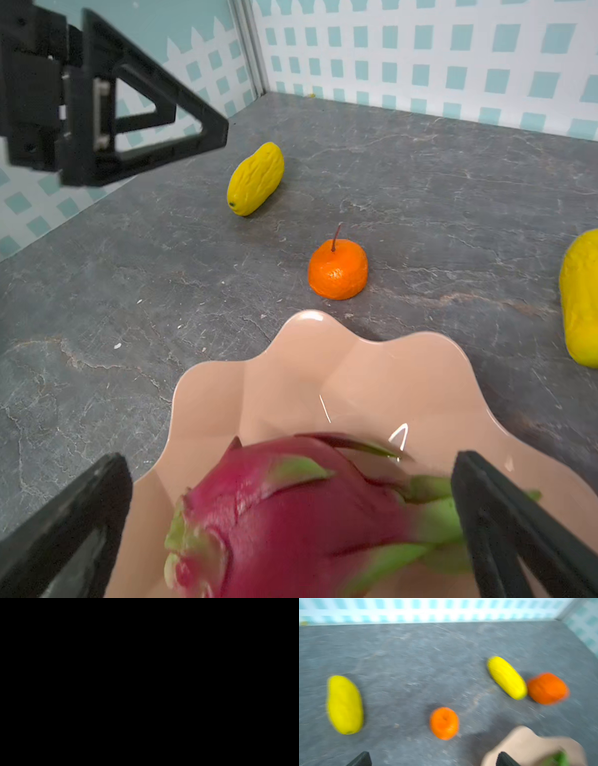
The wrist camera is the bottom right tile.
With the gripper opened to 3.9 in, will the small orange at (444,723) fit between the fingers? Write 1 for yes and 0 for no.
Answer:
1
